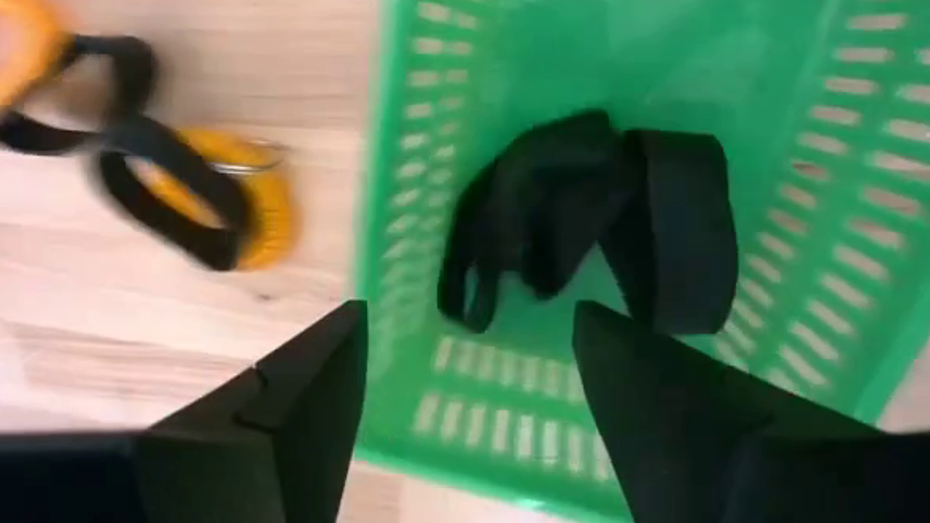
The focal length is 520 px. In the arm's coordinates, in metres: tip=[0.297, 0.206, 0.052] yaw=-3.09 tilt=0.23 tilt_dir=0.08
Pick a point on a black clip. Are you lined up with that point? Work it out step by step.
Black clip: pixel (590, 224)
Where the gripper would land: (497, 259)
Gap right in the image ≈ 0.023 m
Gap up in the image ≈ 0.012 m
Image right, in the arm's axes = (cos(yaw), sin(yaw)) = (cos(-3.09), sin(-3.09)) = (-0.999, -0.052)
Image up, in the arm's axes = (-sin(yaw), cos(yaw)) = (0.052, -0.999)
Move = gap right × image right + gap up × image up = 0.023 × (-0.999, -0.052) + 0.012 × (0.052, -0.999) = (-0.022, -0.013) m
Goal = tip + move = (0.297, 0.206) + (-0.022, -0.013) = (0.275, 0.193) m
Length of the move = √((-0.022)² + (-0.013)²) = 0.026 m
Lined up (within 0.02 m)? 0.026 ≥ 0.02, so no
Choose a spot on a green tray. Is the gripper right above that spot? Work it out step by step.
Green tray: pixel (811, 255)
Where the gripper would land: (497, 259)
Gap right in the image ≈ 0.077 m
Gap up in the image ≈ 0.006 m
Image right, in the arm's axes = (cos(yaw), sin(yaw)) = (cos(-3.09), sin(-3.09)) = (-0.999, -0.052)
Image up, in the arm's axes = (-sin(yaw), cos(yaw)) = (0.052, -0.999)
Move = gap right × image right + gap up × image up = 0.077 × (-0.999, -0.052) + 0.006 × (0.052, -0.999) = (-0.077, -0.010) m
Goal = tip + move = (0.297, 0.206) + (-0.077, -0.010) = (0.220, 0.196) m
Length of the move = √((-0.077)² + (-0.010)²) = 0.078 m
Lined up (within 0.02 m)? 0.078 ≥ 0.02, so no
